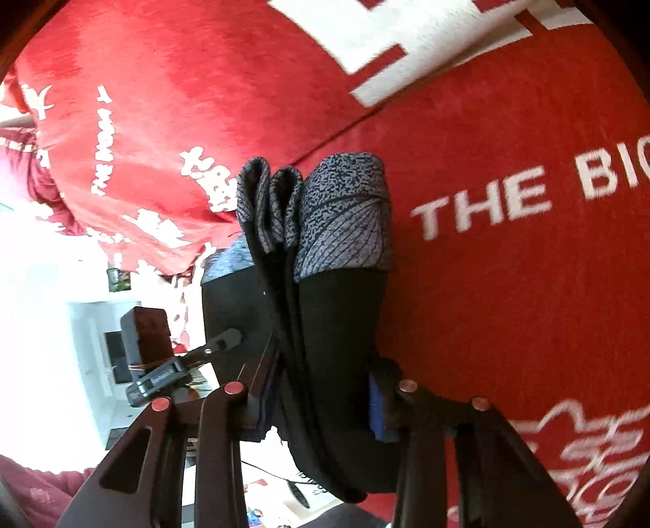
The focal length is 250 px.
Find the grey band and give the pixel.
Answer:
(345, 215)

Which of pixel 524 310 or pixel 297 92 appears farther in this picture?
pixel 297 92

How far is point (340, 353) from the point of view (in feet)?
0.315

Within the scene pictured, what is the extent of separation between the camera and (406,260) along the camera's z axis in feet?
0.549

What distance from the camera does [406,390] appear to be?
78mm

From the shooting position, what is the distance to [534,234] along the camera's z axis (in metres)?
0.096

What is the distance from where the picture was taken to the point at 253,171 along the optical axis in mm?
105

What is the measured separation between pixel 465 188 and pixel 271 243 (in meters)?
0.120

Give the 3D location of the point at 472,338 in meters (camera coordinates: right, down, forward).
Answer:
(0.089, 0.037, 0.125)

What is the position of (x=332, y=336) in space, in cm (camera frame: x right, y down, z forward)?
(0.5, 2.3, 9.6)

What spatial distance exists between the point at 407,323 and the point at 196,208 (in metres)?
0.432

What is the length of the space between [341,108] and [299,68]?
0.050 meters

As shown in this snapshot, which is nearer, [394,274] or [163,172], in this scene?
[394,274]

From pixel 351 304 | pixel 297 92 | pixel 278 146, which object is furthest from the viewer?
pixel 278 146

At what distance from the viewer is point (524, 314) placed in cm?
10.0

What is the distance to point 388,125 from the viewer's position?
0.572ft

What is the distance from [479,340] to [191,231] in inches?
23.08

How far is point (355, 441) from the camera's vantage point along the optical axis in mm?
97
